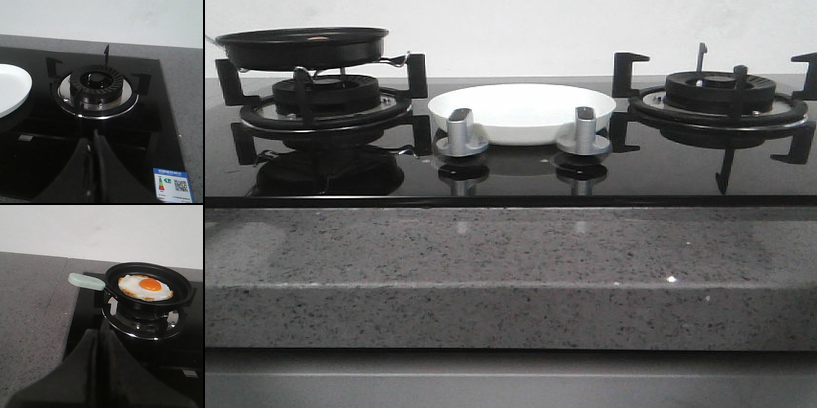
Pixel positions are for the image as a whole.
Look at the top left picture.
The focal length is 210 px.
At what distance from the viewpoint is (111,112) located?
0.378 meters

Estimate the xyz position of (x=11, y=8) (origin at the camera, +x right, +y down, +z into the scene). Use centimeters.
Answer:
(-27.5, -28.4, 61.9)

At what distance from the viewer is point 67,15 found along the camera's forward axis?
61.8cm

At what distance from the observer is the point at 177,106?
0.429 meters

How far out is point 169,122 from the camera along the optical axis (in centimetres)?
38.4

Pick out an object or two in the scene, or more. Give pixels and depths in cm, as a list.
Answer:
- energy label (172,184): 29.1 cm

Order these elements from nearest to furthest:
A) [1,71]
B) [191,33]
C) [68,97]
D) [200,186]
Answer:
1. [200,186]
2. [68,97]
3. [1,71]
4. [191,33]

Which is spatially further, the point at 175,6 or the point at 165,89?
the point at 175,6

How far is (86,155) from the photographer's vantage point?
92 mm

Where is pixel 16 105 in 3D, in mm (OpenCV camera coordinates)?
(-152, 7, 366)

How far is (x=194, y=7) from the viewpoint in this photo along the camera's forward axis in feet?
1.881

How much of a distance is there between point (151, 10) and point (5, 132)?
1.620 ft

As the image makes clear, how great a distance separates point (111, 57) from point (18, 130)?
331mm

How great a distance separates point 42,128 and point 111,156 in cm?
28.3

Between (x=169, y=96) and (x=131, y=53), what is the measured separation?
0.207 m

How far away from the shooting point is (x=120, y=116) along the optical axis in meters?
0.385

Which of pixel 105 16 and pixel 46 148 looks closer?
pixel 46 148

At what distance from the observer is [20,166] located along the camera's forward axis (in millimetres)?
295
